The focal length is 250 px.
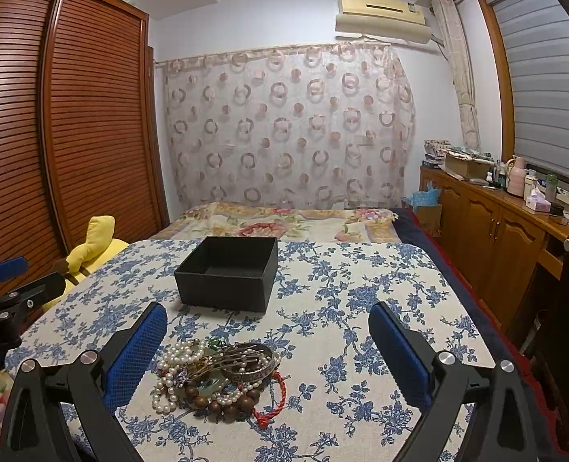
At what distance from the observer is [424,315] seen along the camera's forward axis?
29.2 centimetres

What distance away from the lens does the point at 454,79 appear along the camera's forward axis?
155.6cm

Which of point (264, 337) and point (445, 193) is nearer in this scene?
point (264, 337)

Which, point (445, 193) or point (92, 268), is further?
point (445, 193)

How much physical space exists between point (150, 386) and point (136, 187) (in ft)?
4.14

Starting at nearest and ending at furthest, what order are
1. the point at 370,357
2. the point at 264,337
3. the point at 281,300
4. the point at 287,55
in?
the point at 370,357, the point at 264,337, the point at 281,300, the point at 287,55

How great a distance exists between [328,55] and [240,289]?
2.23 m

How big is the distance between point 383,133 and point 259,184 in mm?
1228

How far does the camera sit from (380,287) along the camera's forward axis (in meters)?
0.36

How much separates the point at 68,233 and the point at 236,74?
1908 mm

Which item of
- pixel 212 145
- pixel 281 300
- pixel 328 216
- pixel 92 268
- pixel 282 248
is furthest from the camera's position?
pixel 212 145

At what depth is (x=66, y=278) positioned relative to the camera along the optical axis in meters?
0.50

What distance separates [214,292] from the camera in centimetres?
32.0

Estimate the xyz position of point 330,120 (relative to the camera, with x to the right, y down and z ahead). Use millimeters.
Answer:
(415, -964, 2005)

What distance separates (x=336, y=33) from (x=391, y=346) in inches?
97.19

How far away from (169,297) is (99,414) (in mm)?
348

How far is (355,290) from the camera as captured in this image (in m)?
0.36

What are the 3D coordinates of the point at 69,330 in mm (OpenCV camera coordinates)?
(-329, 153, 253)

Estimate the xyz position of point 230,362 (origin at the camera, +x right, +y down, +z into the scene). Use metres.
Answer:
(-0.053, 0.132, 0.220)

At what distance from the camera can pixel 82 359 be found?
0.174ft

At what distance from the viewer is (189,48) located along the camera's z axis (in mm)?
1816

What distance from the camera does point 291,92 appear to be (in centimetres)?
194.1

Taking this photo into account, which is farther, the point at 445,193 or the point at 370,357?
the point at 445,193
